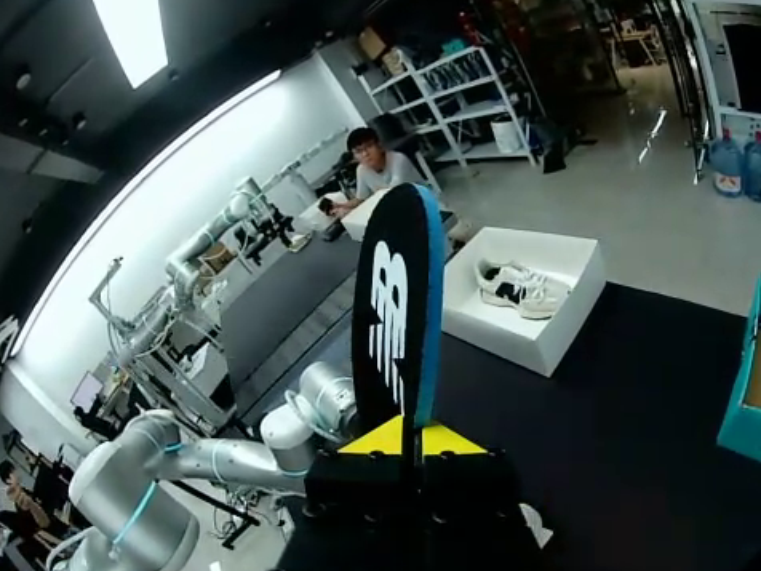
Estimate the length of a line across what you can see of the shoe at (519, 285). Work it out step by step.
Physical span ≈ 10.7 cm
Edge pixels: (512, 306), (526, 267)
Span in the image = sqrt((526 - 512)^2 + (306 - 267)^2) = 41 px
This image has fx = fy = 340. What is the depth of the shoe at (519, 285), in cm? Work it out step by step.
Depth = focal length * physical span / span in the image = 340 * 10.7 / 41 = 88.7 cm
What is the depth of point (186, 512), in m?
0.297
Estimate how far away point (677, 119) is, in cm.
263.0
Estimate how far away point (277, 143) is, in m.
4.051
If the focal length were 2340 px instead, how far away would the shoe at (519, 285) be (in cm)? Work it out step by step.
Depth = focal length * physical span / span in the image = 2340 * 10.7 / 41 = 610.7 cm
